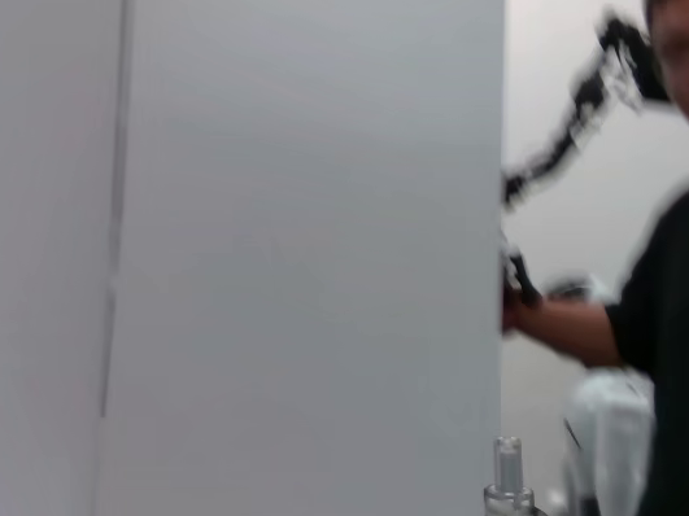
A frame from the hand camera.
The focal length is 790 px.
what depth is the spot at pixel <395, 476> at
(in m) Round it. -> Around 0.76 m.
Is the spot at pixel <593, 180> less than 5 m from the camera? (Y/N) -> Y.
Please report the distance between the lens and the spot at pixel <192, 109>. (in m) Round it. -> Around 0.80 m.
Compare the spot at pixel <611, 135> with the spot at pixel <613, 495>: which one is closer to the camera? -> The spot at pixel <613, 495>.
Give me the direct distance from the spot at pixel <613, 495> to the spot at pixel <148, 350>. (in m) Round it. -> Around 1.29 m.
